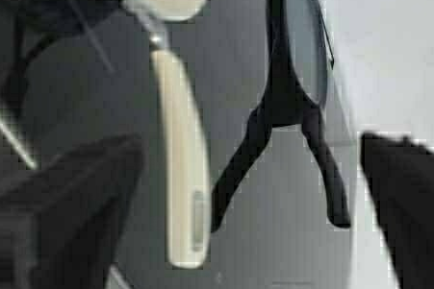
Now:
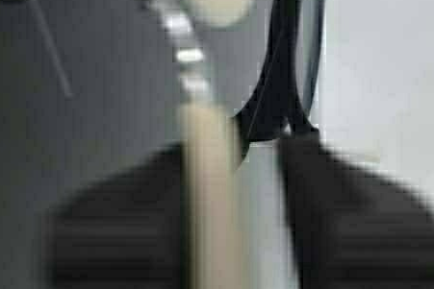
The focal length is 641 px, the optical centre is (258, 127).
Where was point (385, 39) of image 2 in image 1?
[386, 32]
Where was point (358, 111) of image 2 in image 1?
[381, 99]
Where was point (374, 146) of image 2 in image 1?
[404, 126]
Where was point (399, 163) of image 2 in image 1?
[430, 137]
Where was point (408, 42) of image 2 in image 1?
[406, 30]
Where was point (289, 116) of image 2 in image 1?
[295, 97]
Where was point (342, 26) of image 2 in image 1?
[347, 28]
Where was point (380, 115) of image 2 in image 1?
[401, 98]
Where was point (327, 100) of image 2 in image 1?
[352, 94]
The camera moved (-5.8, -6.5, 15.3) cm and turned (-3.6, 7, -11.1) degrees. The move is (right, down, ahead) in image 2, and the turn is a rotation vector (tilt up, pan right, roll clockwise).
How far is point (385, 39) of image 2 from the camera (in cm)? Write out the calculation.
In image 1: (386, 32)
Lens distortion: small
Without the rotation = (386, 32) rotated by (3.6, -7, 11.1) degrees = (327, 12)
Disparity in x = 327 - 385 = -58 px
Pixels from centre = 327 - 258 = 69 px
Depth = (focal length * move right - pixels from centre * move ahead) / disparity = (641 * (-5.8) - 69 * 15.3) / (-58) = (-3717.8 - 1055.7) / (-58) = -4773.5 / (-58) = 82.3 cm
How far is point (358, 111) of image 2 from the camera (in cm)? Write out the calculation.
In image 1: (381, 99)
Lens distortion: small
Without the rotation = (381, 99) rotated by (3.6, -7, 11.1) degrees = (309, 76)
Disparity in x = 309 - 358 = -49 px
Pixels from centre = 309 - 258 = 51 px
Depth = (focal length * move right - pixels from centre * move ahead) / disparity = (641 * (-5.8) - 51 * 15.3) / (-49) = (-3717.8 - 780.3) / (-49) = -4498.1 / (-49) = 91.8 cm
